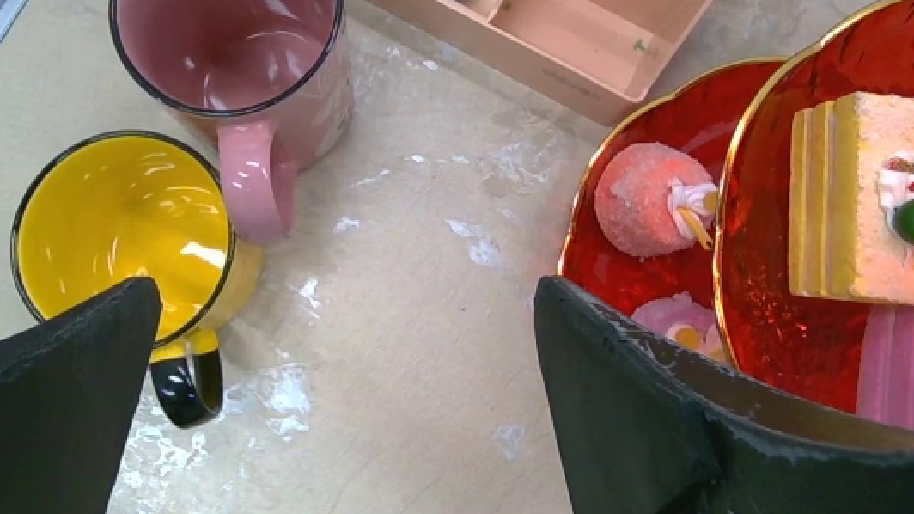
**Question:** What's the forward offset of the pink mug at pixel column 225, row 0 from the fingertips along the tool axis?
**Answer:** Roughly 7.4 in

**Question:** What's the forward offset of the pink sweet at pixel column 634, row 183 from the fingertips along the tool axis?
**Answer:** Roughly 4.7 in

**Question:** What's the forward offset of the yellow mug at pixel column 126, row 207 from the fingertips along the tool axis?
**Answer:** Roughly 5.1 in

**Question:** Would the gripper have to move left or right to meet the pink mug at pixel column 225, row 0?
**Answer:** Left

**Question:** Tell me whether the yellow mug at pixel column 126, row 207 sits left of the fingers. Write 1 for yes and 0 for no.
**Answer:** 1

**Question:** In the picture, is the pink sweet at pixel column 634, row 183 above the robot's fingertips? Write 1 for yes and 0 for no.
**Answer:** 1

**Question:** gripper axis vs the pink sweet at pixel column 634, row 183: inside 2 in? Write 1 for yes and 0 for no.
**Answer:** 0

